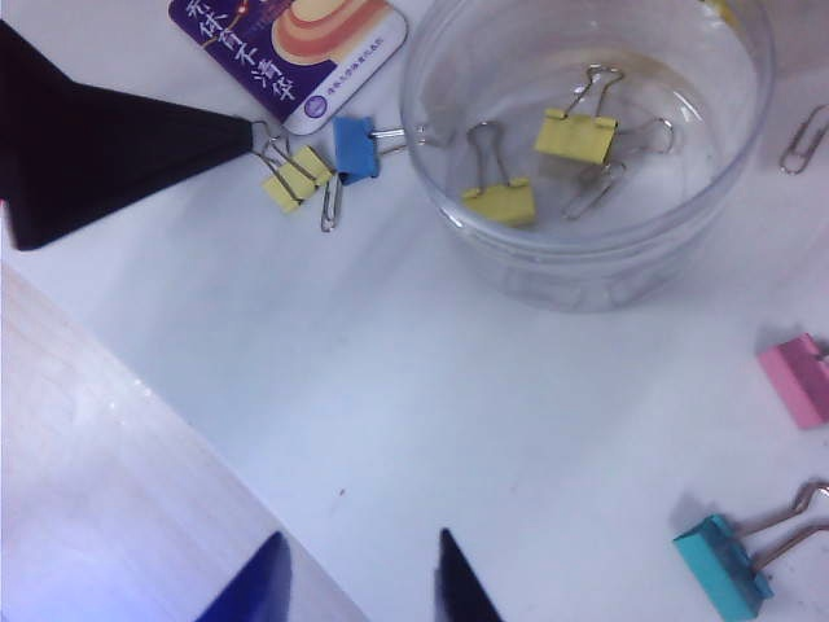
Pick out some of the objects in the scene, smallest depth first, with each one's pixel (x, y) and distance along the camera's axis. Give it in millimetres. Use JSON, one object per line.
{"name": "blue binder clip", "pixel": [735, 582], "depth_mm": 165}
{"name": "pink binder clip", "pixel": [798, 369], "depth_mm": 179}
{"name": "silver paper clip", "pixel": [794, 150], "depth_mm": 202}
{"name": "yellow binder clip", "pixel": [512, 202], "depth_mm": 211}
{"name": "yellow binder clip", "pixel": [562, 134], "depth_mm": 211}
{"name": "clear plastic container", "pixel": [691, 105], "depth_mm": 212}
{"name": "blue binder clip", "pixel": [358, 157], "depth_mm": 237}
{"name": "silver paper clip", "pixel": [330, 214], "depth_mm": 242}
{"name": "yellow binder clip", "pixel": [297, 179], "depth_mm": 247}
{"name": "purple card", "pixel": [302, 60], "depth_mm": 258}

